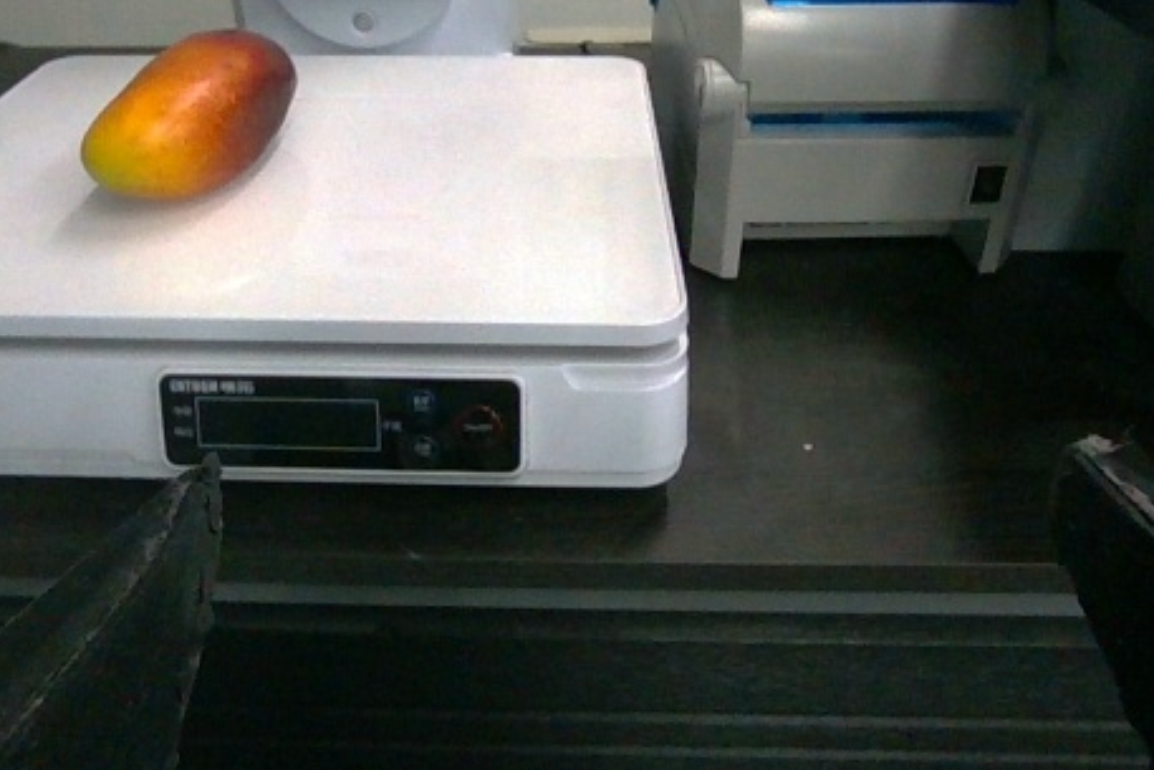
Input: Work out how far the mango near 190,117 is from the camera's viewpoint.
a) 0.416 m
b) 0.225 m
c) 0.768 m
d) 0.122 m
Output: a) 0.416 m
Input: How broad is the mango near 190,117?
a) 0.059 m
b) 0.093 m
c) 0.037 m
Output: a) 0.059 m
